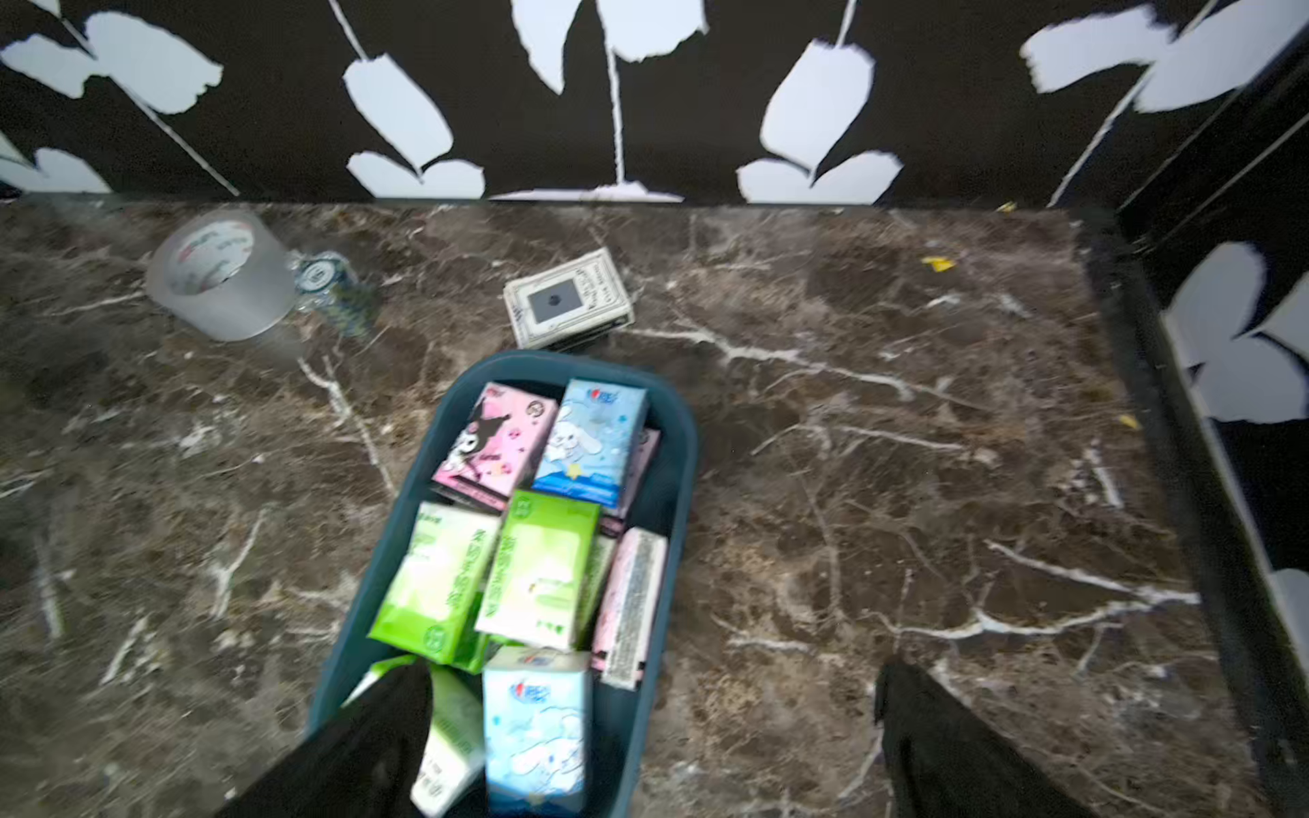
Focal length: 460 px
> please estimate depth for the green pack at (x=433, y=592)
Approx. 249 mm.
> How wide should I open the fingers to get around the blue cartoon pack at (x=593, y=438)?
Approx. 53 mm.
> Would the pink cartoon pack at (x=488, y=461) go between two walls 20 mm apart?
Nope.
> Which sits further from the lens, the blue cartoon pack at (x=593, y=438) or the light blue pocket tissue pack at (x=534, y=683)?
The blue cartoon pack.
